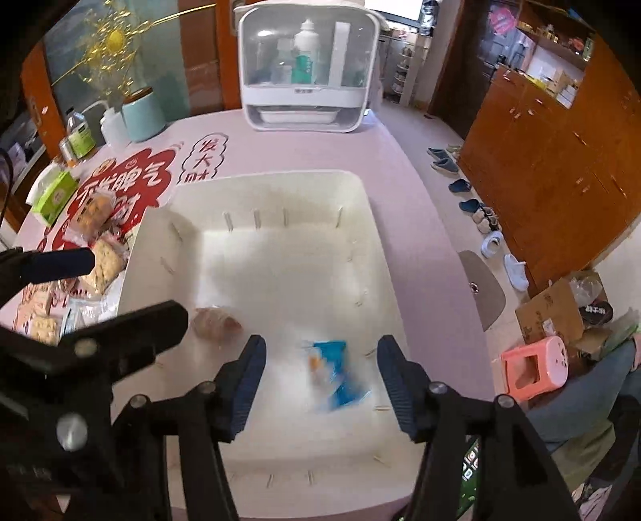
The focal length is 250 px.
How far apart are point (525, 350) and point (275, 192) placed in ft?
4.262

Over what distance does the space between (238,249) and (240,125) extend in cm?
36.2

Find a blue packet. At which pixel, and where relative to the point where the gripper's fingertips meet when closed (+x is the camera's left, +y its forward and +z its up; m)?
(339,370), offset (-0.017, 0.105, -0.059)

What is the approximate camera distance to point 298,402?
0.718ft

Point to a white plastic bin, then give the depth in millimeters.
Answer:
[256, 178], 248 millimeters

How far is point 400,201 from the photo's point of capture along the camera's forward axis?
1.200ft

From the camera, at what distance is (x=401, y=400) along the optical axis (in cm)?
7.4

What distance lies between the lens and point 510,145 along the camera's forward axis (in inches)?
43.86

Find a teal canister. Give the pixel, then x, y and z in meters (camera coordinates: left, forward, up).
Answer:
[142, 114], at (0.433, 0.376, 0.392)

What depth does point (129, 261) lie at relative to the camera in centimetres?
18.1

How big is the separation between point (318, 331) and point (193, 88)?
0.706 m

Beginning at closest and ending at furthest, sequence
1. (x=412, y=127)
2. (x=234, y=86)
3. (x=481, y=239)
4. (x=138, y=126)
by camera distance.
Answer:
(x=138, y=126) < (x=234, y=86) < (x=481, y=239) < (x=412, y=127)

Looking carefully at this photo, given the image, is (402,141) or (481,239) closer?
(481,239)

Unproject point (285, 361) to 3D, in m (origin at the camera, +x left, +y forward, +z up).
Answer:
(0.036, 0.238, -0.087)

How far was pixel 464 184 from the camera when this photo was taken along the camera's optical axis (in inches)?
61.17

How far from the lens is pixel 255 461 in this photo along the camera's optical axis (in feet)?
0.601

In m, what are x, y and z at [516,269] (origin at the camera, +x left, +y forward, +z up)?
(-1.234, 1.185, 0.038)

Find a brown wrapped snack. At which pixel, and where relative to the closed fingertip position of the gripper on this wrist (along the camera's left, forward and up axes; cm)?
(214, 318), offset (10.7, 9.6, -0.6)

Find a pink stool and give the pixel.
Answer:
(535, 370)

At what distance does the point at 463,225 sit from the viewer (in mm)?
1396

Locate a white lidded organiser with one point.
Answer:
[308, 67]

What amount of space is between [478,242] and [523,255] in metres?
0.354

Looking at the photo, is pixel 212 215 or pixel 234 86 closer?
pixel 212 215
